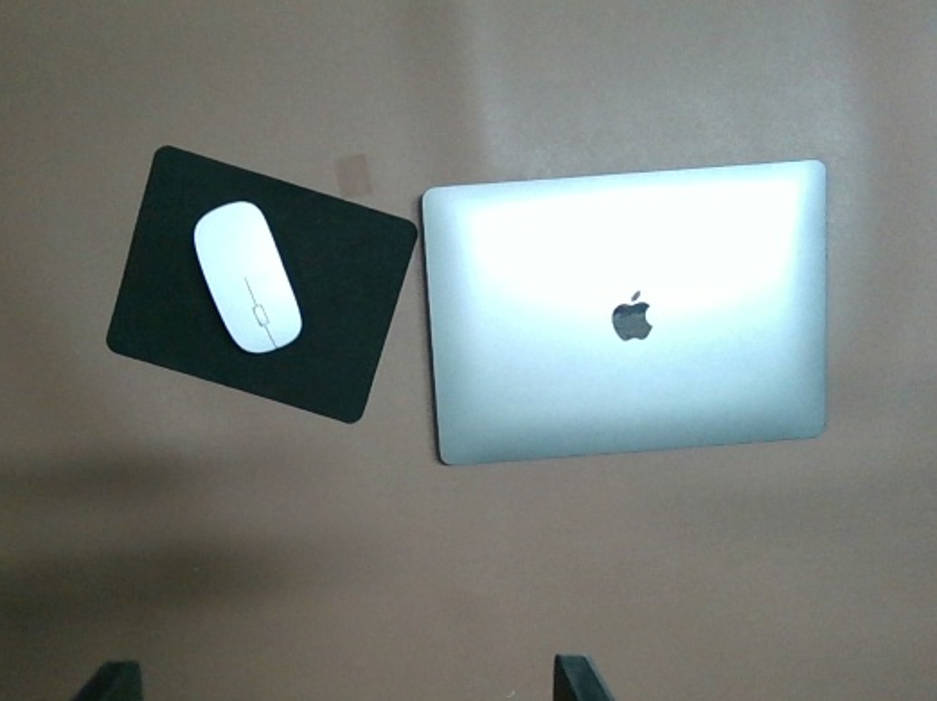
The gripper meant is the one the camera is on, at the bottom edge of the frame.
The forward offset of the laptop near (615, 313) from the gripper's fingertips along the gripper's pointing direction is 14.8 inches.
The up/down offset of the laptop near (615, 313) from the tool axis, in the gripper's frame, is 4.1 inches up.
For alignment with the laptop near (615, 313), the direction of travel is right.
